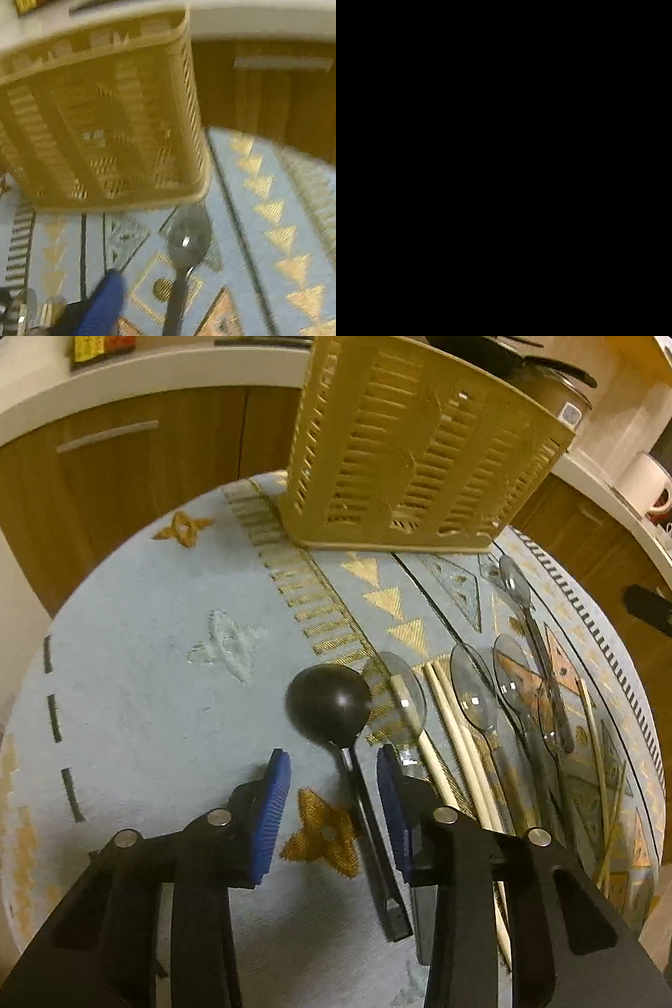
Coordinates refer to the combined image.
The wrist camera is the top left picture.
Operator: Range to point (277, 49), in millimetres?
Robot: Approx. 385 millimetres
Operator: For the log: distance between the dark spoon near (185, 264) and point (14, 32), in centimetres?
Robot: Approx. 59.7 centimetres
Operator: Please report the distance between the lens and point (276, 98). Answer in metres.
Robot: Approx. 0.446 metres
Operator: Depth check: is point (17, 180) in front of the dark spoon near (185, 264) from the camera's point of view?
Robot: No
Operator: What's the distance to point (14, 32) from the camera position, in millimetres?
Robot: Approx. 537 millimetres
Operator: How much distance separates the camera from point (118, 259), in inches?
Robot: Approx. 9.2 inches
